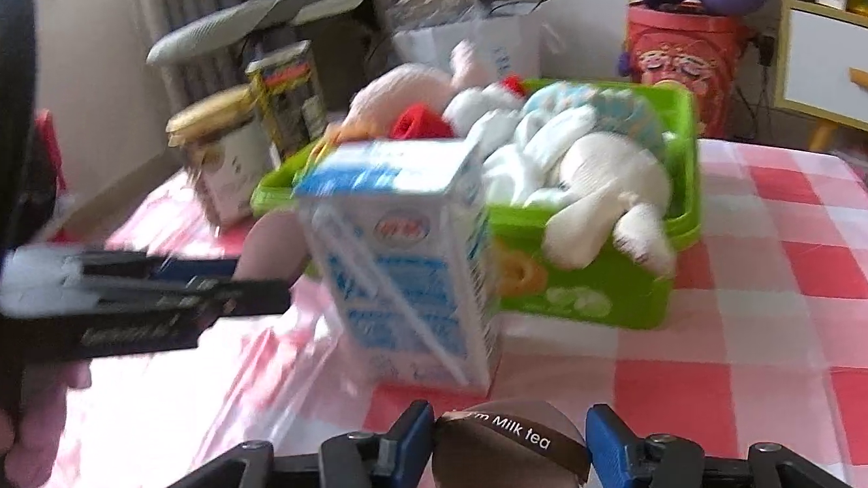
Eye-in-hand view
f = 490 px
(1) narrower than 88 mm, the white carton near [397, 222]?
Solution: yes
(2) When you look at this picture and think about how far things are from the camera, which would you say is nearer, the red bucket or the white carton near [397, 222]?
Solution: The white carton is closer to the camera.
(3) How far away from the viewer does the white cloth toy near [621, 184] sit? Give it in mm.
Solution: Approximately 189 mm.
